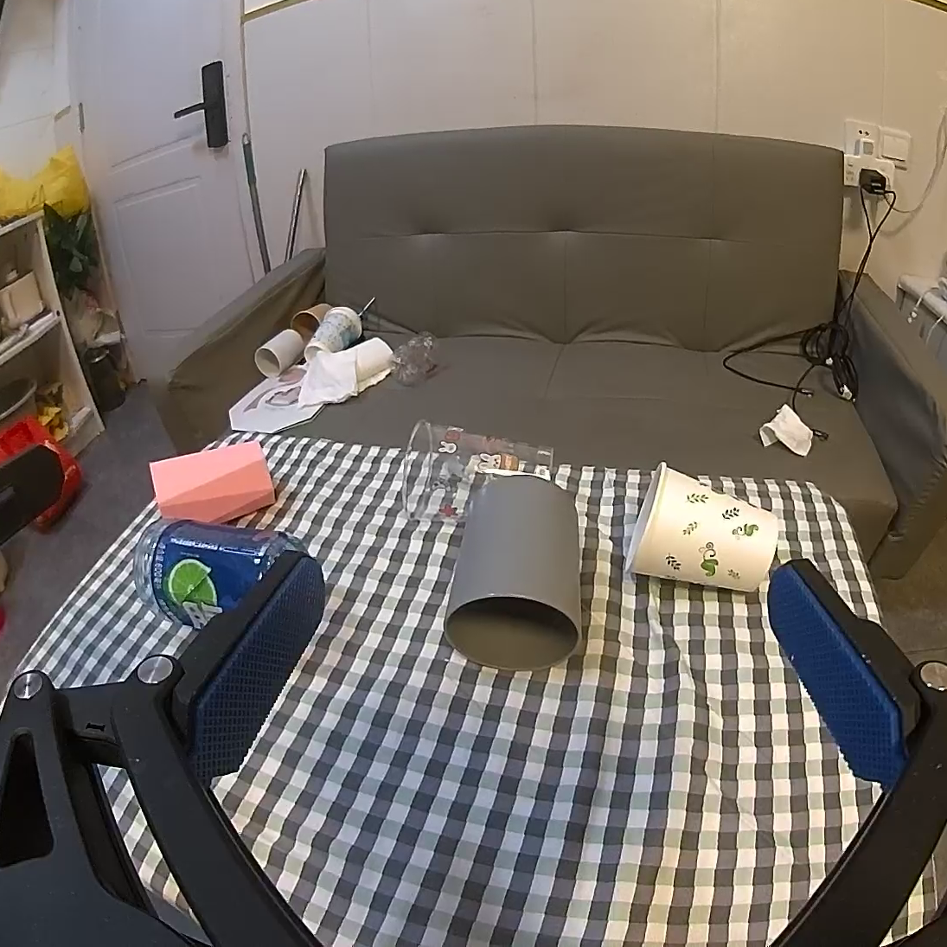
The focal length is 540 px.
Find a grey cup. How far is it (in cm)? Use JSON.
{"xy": [518, 575], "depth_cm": 25.2}
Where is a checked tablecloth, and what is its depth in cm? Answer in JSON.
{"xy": [549, 774], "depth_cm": 21.7}
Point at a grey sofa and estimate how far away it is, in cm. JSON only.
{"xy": [593, 306], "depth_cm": 108.5}
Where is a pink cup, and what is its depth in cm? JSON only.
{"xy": [212, 484], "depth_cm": 33.8}
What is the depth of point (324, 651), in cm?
27.6
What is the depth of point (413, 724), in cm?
23.9
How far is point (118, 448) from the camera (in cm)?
132.6
